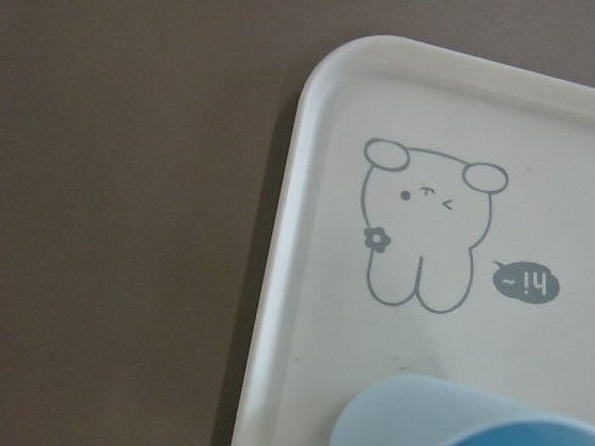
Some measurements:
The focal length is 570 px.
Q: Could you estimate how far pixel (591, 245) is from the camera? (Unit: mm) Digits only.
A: 231
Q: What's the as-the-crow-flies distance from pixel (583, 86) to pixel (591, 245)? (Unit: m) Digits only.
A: 0.065
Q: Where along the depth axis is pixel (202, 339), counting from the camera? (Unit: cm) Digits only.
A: 20.5
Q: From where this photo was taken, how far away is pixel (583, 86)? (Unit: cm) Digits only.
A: 23.2
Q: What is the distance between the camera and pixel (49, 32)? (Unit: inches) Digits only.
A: 8.4
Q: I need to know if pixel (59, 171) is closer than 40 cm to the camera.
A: yes
